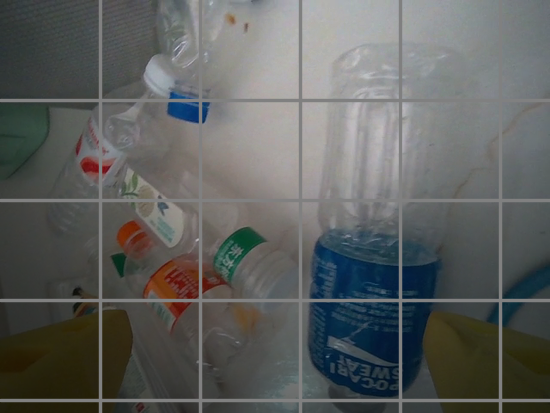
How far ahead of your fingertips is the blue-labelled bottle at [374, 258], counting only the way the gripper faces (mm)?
roughly 56 mm

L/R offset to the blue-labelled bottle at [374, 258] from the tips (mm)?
right by 43 mm

